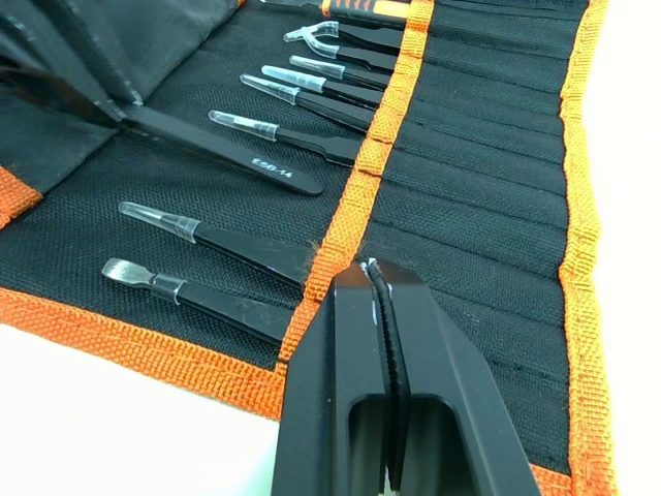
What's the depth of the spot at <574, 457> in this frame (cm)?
Close to 8.2 centimeters.
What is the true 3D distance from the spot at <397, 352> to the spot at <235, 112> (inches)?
That's roughly 4.4 inches.
